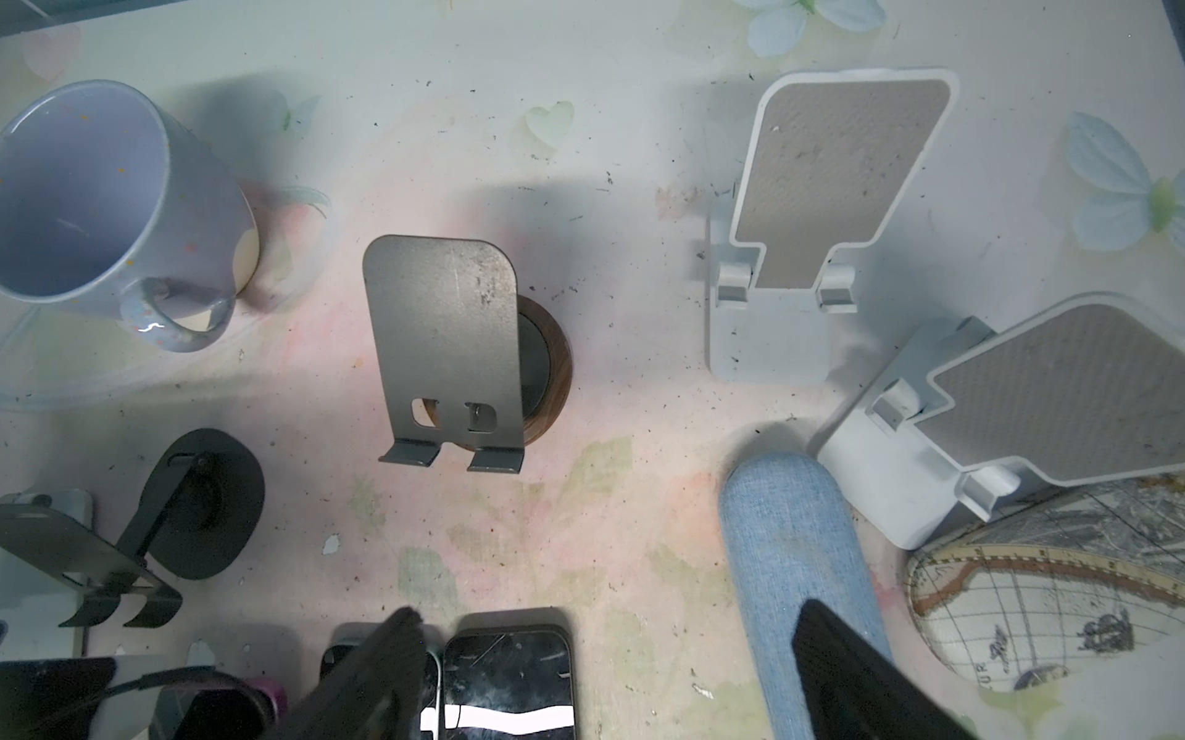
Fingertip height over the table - 15 centimetres
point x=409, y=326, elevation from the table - 8 centimetres
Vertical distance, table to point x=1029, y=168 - 0 centimetres
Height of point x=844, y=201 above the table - 8 centimetres
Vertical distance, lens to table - 25 centimetres
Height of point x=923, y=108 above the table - 11 centimetres
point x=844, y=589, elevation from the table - 4 centimetres
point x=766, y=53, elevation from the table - 0 centimetres
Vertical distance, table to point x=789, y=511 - 3 centimetres
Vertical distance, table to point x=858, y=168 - 9 centimetres
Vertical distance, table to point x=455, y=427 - 5 centimetres
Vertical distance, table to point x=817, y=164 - 10 centimetres
